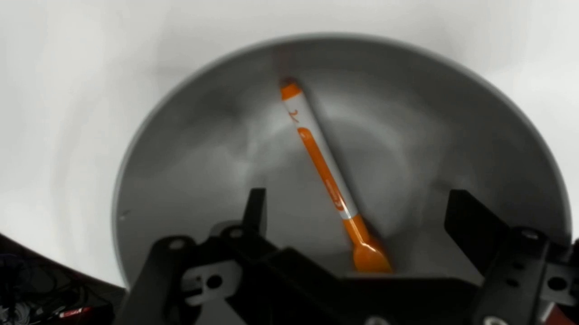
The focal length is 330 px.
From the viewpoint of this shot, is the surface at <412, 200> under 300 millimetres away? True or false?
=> true
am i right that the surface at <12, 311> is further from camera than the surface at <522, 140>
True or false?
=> true
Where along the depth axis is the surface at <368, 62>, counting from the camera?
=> about 130 millimetres
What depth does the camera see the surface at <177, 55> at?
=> about 170 millimetres
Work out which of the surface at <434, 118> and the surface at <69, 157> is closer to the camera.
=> the surface at <434, 118>
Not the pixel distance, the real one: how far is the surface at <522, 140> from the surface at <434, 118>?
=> about 34 millimetres
